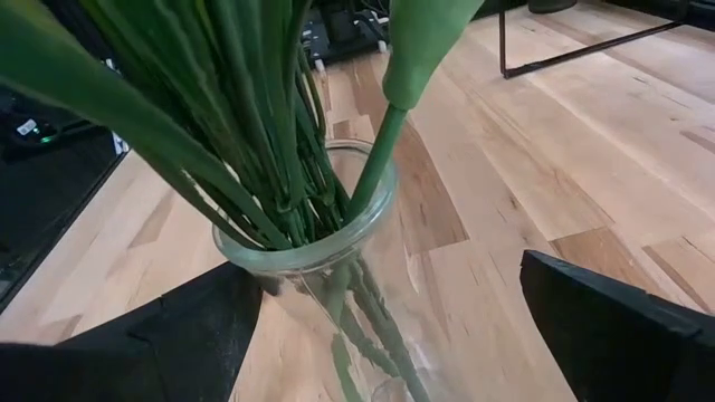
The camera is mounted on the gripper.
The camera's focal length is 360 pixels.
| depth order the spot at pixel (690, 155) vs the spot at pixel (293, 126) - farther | The spot at pixel (690, 155). |
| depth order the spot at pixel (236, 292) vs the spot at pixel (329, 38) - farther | The spot at pixel (329, 38). |
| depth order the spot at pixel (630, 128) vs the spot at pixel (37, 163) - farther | The spot at pixel (37, 163). |
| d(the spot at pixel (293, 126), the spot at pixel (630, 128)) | 12.3 inches. |
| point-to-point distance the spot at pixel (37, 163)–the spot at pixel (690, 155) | 33.9 inches. |
